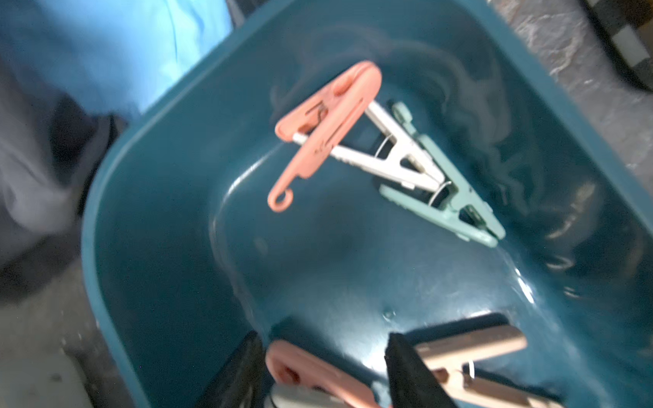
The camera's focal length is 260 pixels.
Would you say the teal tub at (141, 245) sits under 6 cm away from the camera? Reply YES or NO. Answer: NO
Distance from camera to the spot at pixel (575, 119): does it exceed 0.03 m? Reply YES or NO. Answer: YES
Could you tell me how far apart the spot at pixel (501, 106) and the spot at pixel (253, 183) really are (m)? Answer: 0.124 m
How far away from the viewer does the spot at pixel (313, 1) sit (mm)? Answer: 87 mm
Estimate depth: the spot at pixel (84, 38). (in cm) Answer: 15.2 cm
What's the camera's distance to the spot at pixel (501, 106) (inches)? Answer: 3.5 in
